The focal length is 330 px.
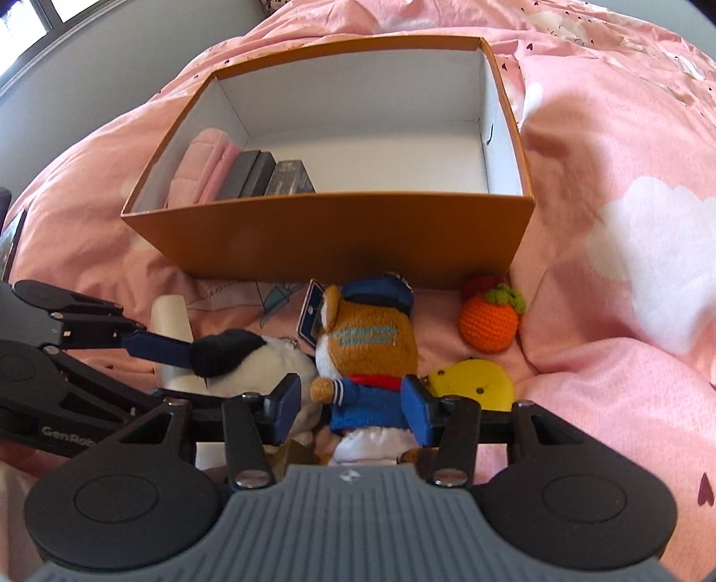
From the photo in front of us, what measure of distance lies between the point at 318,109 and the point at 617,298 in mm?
356

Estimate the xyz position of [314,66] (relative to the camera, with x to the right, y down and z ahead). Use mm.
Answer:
(-41, -249, 289)

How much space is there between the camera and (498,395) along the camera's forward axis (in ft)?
0.629

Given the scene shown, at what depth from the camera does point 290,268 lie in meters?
0.269

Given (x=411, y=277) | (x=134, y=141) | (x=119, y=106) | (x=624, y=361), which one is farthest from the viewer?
(x=119, y=106)

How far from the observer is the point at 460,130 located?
0.327 metres

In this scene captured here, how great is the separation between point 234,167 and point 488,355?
0.257 m

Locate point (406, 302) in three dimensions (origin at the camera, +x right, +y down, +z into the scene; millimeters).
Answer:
(33, 0, 210)

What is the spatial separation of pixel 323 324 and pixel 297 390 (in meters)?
0.077

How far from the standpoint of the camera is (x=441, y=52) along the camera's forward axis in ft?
0.828

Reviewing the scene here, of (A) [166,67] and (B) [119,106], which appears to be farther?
(A) [166,67]

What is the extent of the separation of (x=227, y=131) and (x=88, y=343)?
0.303 metres

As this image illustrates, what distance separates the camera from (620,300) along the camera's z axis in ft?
0.517

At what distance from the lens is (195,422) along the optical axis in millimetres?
82

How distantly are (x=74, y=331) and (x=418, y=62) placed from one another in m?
0.362

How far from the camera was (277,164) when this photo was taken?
0.912 feet

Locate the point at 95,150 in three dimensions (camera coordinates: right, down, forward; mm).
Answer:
(-297, -175, 272)

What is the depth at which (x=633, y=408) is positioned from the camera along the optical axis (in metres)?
0.129

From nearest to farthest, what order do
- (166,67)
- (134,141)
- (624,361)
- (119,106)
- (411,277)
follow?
1. (624,361)
2. (411,277)
3. (134,141)
4. (119,106)
5. (166,67)

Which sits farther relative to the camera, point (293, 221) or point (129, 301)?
point (129, 301)

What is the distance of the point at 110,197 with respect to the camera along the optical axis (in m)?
0.268

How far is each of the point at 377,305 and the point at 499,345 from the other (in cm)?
8.9

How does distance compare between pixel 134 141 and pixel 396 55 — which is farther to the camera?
pixel 134 141
